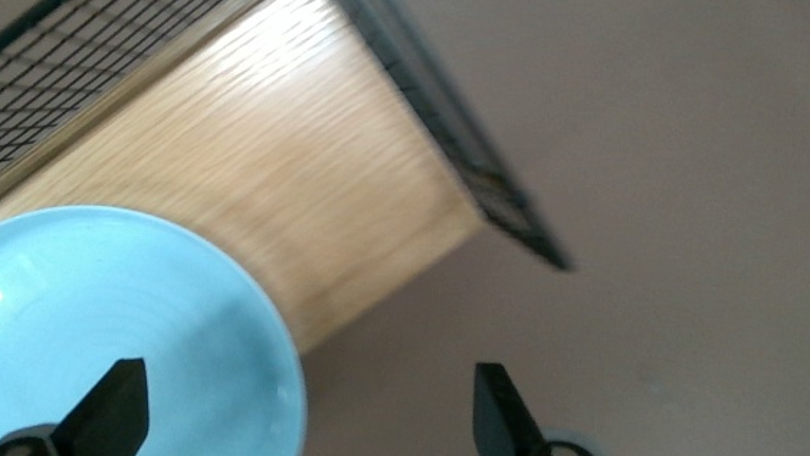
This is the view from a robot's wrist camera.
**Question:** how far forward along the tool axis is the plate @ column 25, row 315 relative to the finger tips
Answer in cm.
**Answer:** Approximately 7.6 centimeters

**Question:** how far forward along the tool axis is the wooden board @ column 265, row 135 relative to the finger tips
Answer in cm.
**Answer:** Approximately 9.0 centimeters

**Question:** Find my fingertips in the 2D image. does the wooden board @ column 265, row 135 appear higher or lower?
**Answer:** Higher

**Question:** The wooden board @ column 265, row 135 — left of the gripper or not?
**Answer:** Yes

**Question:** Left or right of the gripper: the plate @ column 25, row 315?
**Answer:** Left

